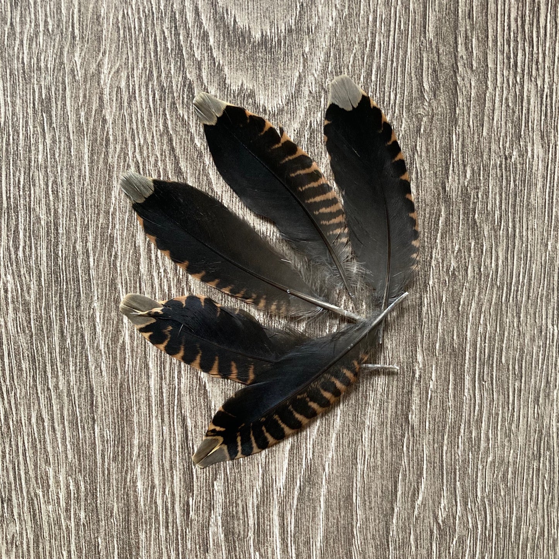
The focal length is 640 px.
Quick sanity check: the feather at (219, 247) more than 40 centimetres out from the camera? nope
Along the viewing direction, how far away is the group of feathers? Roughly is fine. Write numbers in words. nineteen centimetres
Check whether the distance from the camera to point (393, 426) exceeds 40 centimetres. nope
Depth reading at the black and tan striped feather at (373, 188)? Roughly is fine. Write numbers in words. nineteen centimetres
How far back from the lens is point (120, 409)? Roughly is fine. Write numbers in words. nineteen centimetres
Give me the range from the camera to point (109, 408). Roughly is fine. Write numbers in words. nineteen centimetres
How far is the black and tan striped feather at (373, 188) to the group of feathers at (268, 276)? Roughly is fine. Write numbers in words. four centimetres
